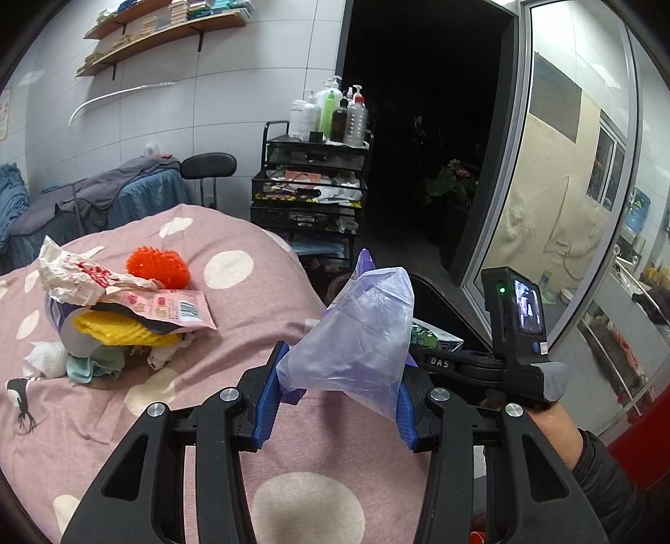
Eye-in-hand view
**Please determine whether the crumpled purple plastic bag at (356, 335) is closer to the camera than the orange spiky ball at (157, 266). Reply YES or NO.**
YES

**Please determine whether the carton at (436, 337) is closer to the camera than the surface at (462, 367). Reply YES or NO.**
NO

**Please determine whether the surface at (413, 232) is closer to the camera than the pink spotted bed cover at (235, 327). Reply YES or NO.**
NO

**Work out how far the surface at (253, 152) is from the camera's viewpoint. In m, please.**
1.169 metres.

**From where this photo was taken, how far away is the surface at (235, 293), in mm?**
The camera is 279 millimetres from the surface at (235, 293).

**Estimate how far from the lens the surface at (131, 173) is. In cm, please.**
I'd estimate 74.5 centimetres.

